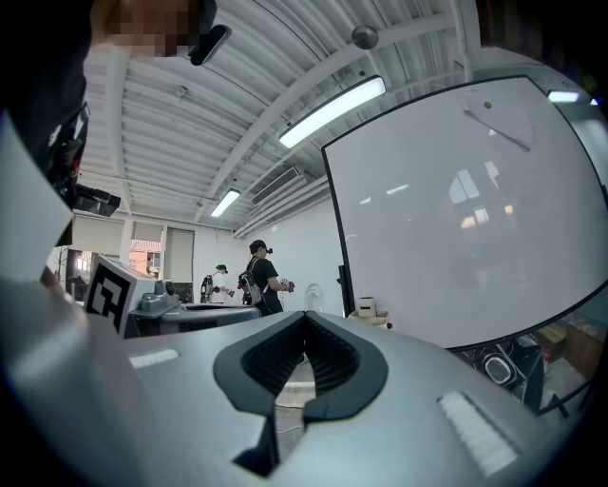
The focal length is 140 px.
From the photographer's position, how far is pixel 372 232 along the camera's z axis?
44.0cm

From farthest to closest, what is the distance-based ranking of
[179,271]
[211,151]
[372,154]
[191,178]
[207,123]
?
[179,271] → [191,178] → [211,151] → [207,123] → [372,154]

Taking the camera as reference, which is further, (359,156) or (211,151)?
(211,151)

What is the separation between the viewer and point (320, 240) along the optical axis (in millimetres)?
2526

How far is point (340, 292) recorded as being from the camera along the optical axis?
218.0 cm

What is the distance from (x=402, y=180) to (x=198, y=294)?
4.450m

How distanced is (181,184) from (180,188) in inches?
5.96

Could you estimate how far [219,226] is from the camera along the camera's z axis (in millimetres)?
3595

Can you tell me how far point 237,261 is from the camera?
4071mm

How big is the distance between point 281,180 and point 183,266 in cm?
337.2

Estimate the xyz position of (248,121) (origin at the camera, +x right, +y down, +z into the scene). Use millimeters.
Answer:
(-652, -1356, 1274)

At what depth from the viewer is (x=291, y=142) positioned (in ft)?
4.292

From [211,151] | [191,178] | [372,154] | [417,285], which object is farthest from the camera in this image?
[191,178]

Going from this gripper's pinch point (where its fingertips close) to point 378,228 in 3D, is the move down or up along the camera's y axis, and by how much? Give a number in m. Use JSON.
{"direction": "up", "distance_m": 0.095}

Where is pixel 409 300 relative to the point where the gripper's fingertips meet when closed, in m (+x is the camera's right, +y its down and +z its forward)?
(0.308, 0.116, 0.243)

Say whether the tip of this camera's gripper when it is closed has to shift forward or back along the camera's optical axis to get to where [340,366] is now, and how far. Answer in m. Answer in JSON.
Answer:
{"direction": "back", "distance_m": 0.038}

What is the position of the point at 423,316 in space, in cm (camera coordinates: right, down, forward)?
(33.4, 21.3, 31.8)

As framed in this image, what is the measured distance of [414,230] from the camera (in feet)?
1.181

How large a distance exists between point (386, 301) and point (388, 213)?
0.272 m

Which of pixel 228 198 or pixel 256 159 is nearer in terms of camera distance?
pixel 256 159

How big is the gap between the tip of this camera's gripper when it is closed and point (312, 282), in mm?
2543

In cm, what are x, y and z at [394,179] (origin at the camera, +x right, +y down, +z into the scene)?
(28.4, -20.2, 40.1)

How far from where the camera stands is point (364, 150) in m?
0.469

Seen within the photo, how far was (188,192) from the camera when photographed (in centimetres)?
221.4

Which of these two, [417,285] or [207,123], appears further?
[207,123]

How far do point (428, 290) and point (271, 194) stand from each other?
2.497 metres

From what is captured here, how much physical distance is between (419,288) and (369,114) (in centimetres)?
186.2
